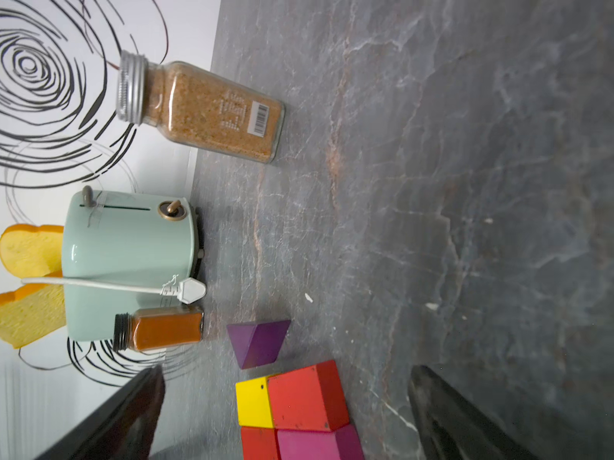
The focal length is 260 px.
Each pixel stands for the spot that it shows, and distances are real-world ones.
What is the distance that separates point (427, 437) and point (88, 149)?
56.1 centimetres

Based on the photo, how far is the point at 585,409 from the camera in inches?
3.02

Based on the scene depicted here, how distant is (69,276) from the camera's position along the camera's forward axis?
28.8 centimetres

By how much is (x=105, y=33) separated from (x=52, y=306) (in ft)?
1.267

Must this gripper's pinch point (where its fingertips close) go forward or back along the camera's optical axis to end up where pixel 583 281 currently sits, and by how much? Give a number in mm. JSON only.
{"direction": "back", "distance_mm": 17}

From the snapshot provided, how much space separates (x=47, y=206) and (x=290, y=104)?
0.484m

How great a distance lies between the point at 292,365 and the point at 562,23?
0.201 meters

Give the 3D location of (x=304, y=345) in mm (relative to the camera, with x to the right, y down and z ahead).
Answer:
(-3, 73, 176)

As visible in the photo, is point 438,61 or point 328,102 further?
point 328,102

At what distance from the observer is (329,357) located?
155mm

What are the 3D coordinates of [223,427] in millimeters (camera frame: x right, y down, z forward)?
(-93, 204, 280)

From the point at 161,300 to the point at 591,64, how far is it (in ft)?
1.455

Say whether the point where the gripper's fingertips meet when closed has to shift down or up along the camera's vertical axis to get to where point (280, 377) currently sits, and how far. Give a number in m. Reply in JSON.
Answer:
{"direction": "down", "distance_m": 0.040}

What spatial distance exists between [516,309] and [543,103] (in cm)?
6.2

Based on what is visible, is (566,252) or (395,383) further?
(395,383)

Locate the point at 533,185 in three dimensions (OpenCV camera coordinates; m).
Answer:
(0.072, -0.013, 0.088)

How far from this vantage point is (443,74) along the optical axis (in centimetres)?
11.3

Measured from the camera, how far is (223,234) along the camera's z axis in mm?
317

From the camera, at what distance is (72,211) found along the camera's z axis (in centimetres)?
29.9

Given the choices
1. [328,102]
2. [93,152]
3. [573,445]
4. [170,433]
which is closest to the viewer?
[573,445]

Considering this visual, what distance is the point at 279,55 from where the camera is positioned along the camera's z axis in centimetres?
22.6

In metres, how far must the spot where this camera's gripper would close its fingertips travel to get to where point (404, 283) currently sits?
0.063

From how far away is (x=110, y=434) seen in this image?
0.204 ft

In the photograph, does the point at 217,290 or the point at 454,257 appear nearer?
the point at 454,257

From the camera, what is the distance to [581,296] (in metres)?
0.078

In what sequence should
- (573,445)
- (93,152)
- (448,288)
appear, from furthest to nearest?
(93,152), (448,288), (573,445)

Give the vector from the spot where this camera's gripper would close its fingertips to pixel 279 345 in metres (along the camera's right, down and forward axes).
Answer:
(-0.015, 0.031, 0.100)
